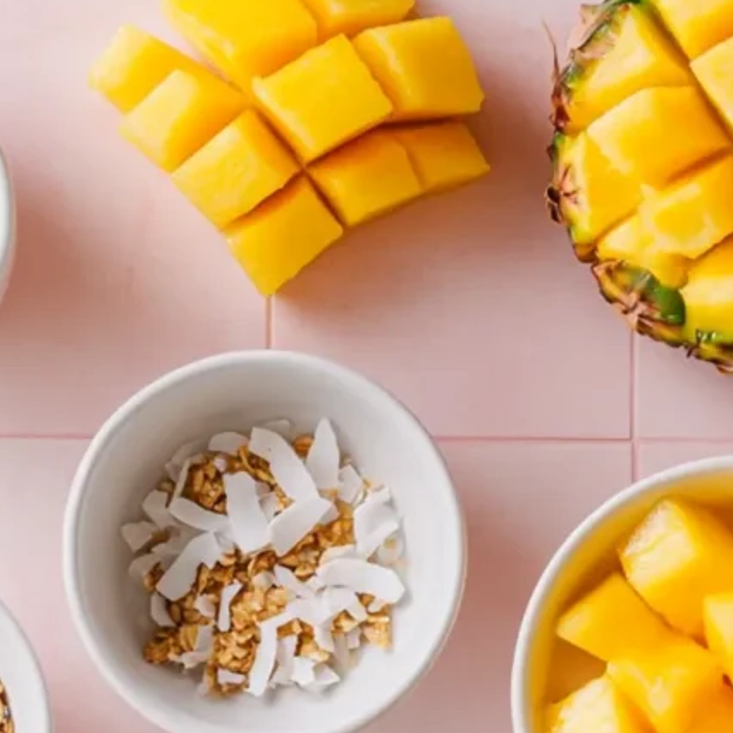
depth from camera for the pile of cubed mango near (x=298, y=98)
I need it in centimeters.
65.6
